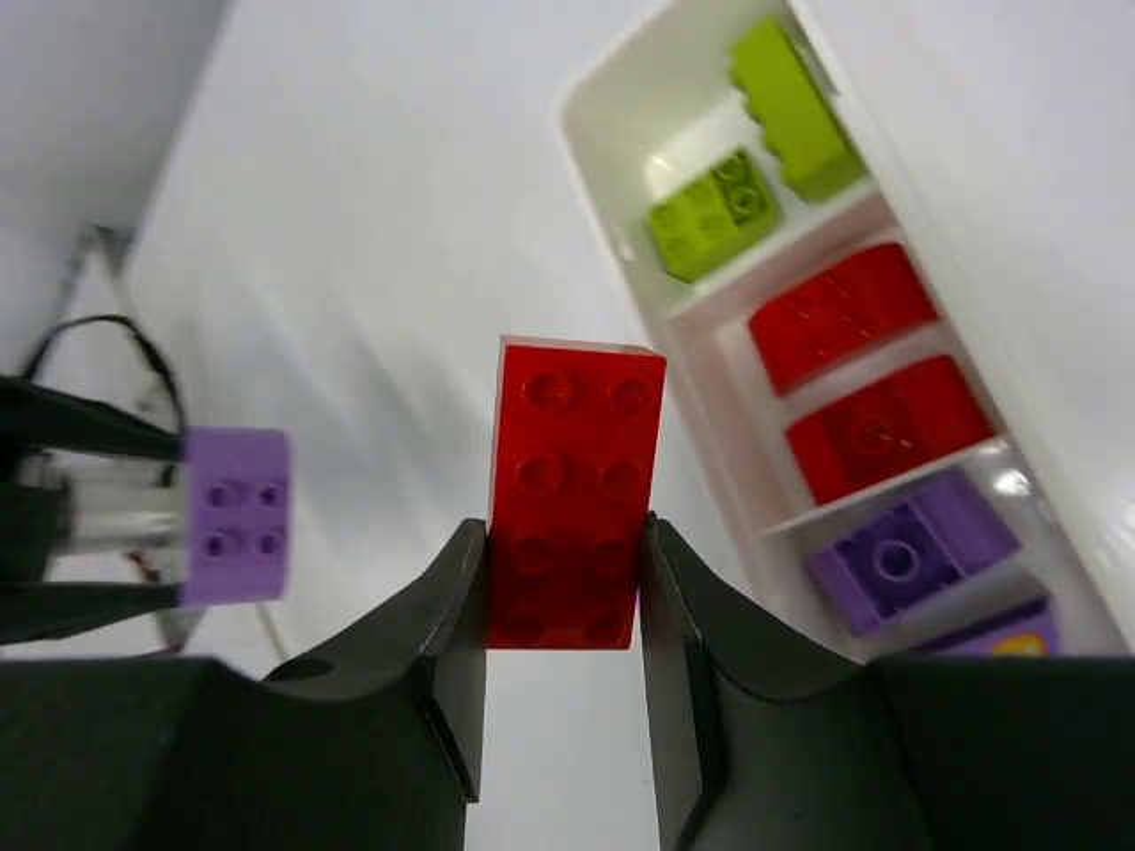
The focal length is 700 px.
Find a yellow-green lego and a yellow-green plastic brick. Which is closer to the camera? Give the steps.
Yellow-green lego: at (809, 142), depth ≈ 24.1 cm
Yellow-green plastic brick: at (722, 211), depth ≈ 27.3 cm
Comparison: 24.1 < 27.3
Closer: yellow-green lego
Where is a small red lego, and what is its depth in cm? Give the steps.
Location: (577, 403)
Edge pixels: (560, 647), (584, 345)
Span in the image = √((584 - 560)² + (647 - 345)²) = 303 px
Real span ≈ 6.0 cm
Distance from the camera = focal length × real span / span in the image = 700 × 6.0 / 303 = 13.9 cm
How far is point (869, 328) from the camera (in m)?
0.234
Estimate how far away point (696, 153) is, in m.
0.301
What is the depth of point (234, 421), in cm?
51.9
